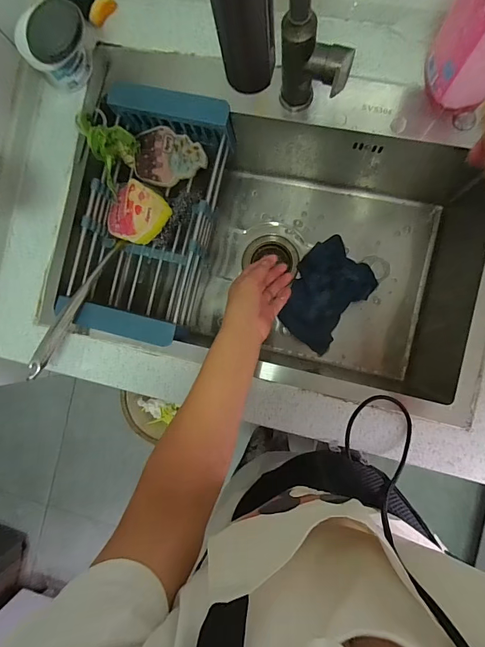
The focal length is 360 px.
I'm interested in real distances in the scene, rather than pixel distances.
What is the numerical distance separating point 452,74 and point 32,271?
0.639 meters

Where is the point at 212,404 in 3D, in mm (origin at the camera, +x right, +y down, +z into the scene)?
(-31, 86, 385)

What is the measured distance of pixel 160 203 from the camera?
22.29 inches

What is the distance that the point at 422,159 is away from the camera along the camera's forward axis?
0.653 metres

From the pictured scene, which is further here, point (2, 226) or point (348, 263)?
point (348, 263)

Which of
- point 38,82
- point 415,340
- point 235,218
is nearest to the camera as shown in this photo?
point 38,82

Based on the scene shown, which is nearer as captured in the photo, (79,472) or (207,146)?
(207,146)

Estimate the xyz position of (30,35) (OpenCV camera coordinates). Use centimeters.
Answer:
(-28.0, -38.2, 47.9)

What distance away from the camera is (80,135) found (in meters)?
0.556

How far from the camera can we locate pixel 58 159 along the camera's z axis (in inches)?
22.95

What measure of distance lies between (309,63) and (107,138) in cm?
29.9

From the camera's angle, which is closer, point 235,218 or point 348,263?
point 348,263

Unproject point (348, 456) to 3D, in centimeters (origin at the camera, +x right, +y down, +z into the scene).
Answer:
(13.3, 16.6, 45.3)

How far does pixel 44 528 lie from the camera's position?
1384 mm

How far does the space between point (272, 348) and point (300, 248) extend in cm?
20.6

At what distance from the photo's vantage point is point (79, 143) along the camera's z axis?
0.559 meters

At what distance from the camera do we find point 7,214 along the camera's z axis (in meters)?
0.563

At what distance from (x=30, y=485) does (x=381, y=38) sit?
5.873ft

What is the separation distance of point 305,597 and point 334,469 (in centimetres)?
23.8

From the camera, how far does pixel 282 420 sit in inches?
20.36

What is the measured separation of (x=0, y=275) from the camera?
1.874ft

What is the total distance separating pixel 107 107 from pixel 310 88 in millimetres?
318

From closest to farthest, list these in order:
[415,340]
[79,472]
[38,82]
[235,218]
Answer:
[38,82] < [415,340] < [235,218] < [79,472]
